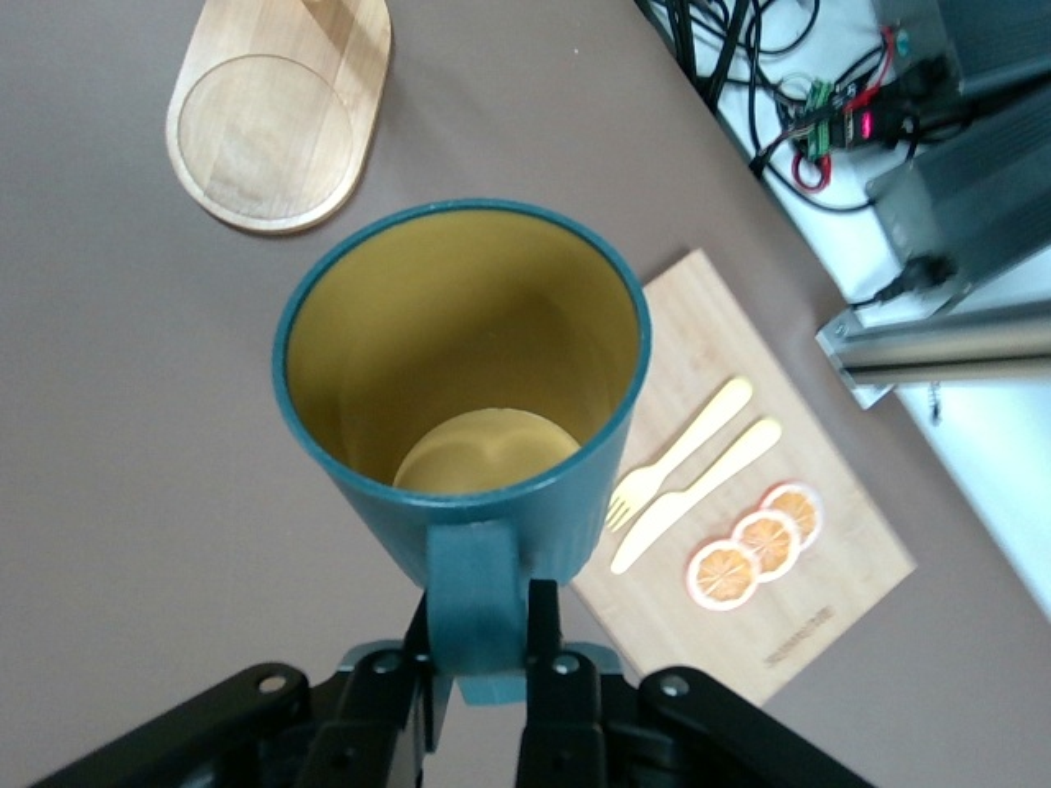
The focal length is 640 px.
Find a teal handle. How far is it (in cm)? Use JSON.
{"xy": [477, 583], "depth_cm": 12.0}
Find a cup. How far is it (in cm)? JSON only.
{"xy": [462, 352], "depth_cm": 19.5}
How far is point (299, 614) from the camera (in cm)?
46.8
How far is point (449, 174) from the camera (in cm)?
48.8
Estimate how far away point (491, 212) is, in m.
0.15
